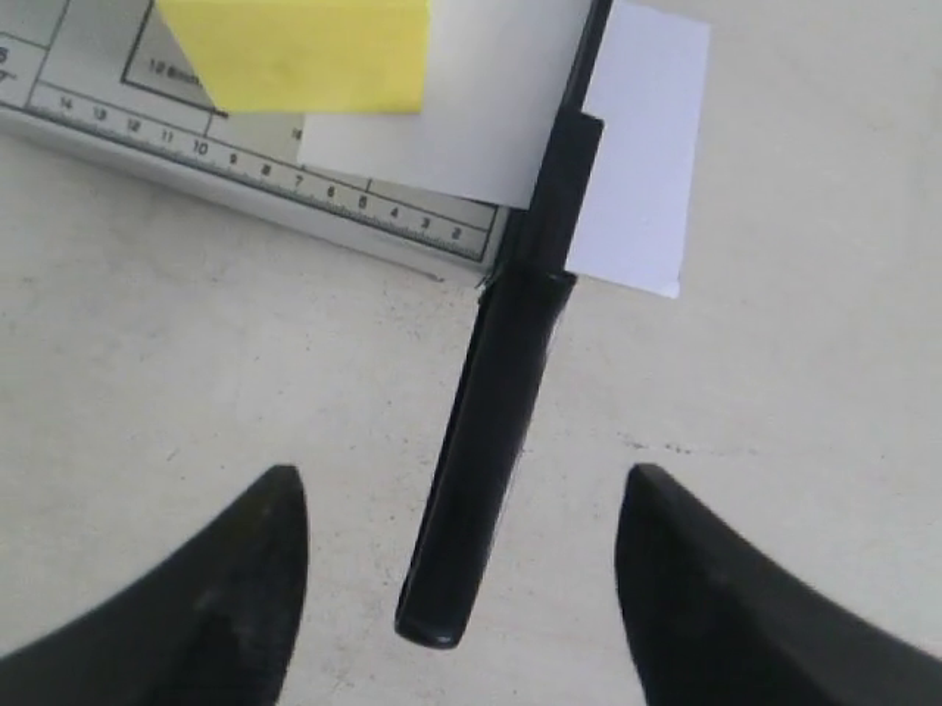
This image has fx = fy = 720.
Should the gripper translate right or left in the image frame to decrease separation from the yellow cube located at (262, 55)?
Left
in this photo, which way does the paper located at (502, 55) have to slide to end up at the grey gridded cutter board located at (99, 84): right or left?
Left
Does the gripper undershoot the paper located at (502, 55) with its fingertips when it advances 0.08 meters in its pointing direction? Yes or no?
Yes
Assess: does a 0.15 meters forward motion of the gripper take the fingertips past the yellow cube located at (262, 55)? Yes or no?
Yes
